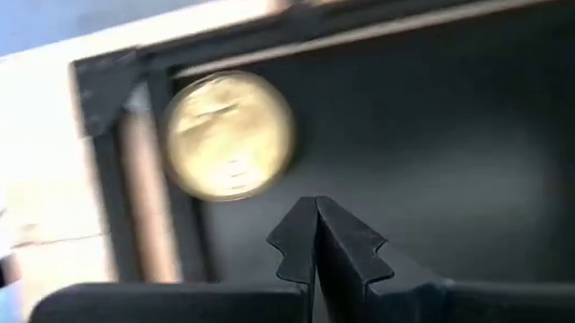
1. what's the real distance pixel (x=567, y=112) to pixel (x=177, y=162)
about 0.279 metres
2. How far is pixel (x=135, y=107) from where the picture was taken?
about 0.272 metres
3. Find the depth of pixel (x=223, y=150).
about 0.250 metres
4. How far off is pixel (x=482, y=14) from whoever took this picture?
about 0.246 metres
